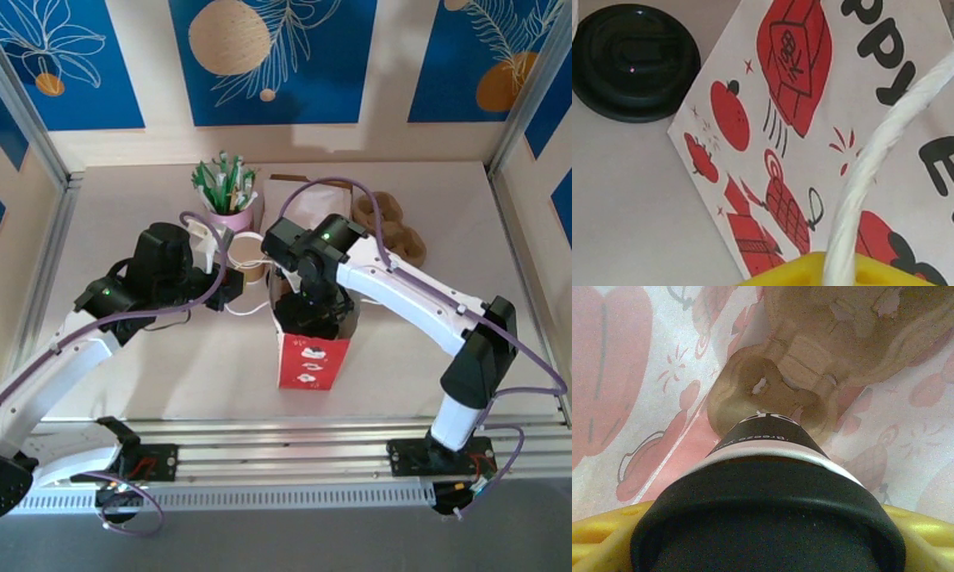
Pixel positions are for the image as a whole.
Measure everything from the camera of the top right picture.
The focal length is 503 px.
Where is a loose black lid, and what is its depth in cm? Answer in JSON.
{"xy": [633, 60], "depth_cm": 33.3}
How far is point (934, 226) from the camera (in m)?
0.141
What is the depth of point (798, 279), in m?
0.082
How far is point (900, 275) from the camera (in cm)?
8.1
